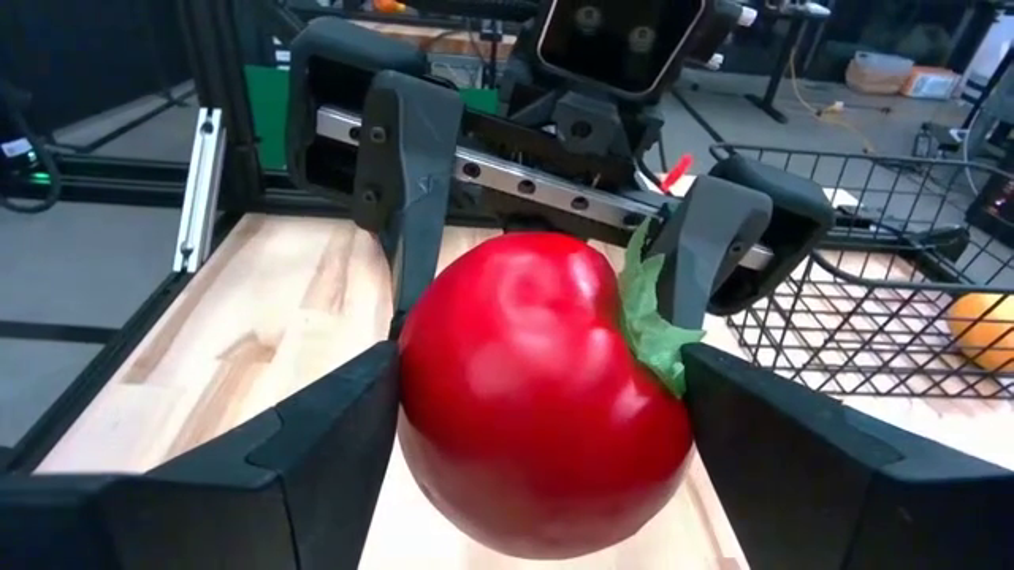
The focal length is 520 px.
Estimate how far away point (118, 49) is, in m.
2.883
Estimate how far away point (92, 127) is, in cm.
277.9
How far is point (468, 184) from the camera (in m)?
0.182
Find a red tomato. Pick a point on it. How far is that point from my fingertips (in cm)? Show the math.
Where the fingertips would meet: at (555, 371), depth ≈ 10.9 cm
Red tomato: at (544, 428), depth ≈ 8.9 cm
Forward = object depth − fingertip depth = 8.9 − 10.9 = -2.0 cm
Right of the fingertips ≈ -0.4 cm
Down from the fingertips ≈ 0.7 cm
Total distance = √(forward² + right² + down²) = √((-2.0)² + (-0.4)² + 0.7²) = 2.2 cm
